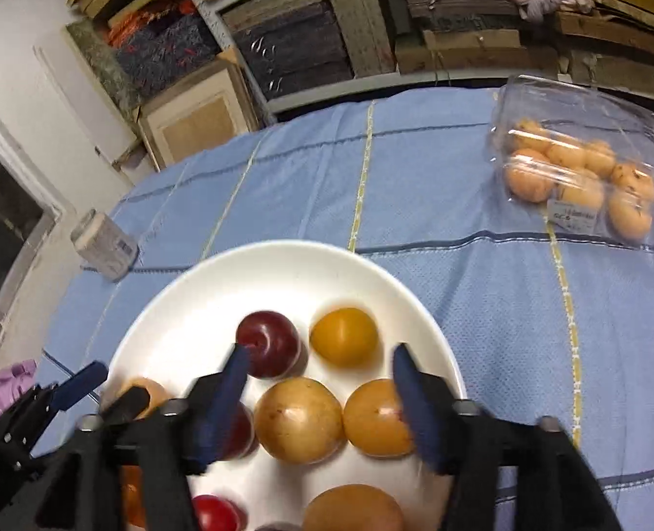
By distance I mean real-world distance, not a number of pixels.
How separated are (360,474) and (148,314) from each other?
19.6cm

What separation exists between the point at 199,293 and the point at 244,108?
3.453ft

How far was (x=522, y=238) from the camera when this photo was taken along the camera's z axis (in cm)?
17.9

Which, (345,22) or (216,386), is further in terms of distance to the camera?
(345,22)

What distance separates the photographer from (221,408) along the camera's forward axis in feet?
0.261

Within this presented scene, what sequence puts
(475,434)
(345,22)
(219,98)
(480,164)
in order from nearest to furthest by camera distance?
1. (475,434)
2. (480,164)
3. (345,22)
4. (219,98)

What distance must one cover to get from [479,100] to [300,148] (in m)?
0.229

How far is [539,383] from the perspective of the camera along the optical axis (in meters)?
0.125

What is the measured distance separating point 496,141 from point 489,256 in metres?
0.082

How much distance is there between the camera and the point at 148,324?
0.210 meters

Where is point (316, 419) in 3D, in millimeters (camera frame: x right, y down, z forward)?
(-4, 69, 121)

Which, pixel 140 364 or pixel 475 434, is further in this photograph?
pixel 140 364

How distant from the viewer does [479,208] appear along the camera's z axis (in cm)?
20.6

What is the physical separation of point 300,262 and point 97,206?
1.374 metres

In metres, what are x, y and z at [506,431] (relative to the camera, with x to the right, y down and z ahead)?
(0.053, 0.048, 0.066)

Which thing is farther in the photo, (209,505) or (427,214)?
(427,214)

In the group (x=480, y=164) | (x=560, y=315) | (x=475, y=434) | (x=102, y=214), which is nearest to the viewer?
(x=475, y=434)

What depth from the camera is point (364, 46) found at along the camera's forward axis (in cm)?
86.9

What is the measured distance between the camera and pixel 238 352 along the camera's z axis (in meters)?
0.108

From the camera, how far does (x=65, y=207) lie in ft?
2.989

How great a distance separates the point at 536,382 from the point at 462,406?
93mm

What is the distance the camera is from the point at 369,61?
2.998ft

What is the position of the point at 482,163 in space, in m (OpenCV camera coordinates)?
(0.140, -0.092, 0.232)
